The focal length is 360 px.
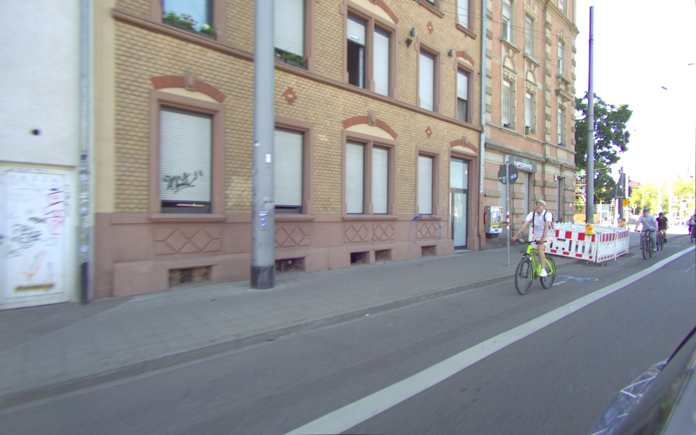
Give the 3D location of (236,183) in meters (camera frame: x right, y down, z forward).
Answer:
(-2.19, -0.60, 7.40)

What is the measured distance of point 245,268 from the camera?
24.4 feet

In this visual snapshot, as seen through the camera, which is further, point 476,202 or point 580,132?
point 580,132

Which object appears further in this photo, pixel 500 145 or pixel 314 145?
pixel 500 145

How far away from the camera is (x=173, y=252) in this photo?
6596mm

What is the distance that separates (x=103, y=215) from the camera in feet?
19.4

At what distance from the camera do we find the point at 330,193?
901 centimetres

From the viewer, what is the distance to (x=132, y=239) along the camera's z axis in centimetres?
620

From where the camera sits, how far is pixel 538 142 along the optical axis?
17.4 metres

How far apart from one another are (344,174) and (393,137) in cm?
229

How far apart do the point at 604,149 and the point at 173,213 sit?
30425 mm

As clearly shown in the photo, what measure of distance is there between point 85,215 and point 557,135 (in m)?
20.3

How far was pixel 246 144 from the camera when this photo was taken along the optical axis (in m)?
7.53

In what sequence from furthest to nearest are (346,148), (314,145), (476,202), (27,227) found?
(476,202)
(346,148)
(314,145)
(27,227)

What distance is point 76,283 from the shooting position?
5.68 metres

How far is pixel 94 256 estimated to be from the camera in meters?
5.81

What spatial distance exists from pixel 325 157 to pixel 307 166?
1.89 feet

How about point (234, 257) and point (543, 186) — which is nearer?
point (234, 257)

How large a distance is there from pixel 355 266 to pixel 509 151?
31.5 ft

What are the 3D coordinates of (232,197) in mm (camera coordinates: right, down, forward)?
(-2257, -322, 7334)

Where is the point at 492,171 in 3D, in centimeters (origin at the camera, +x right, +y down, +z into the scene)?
(596, -159, 1435)

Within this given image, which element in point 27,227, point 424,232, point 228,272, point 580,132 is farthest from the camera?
point 580,132

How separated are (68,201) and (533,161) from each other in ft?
56.5
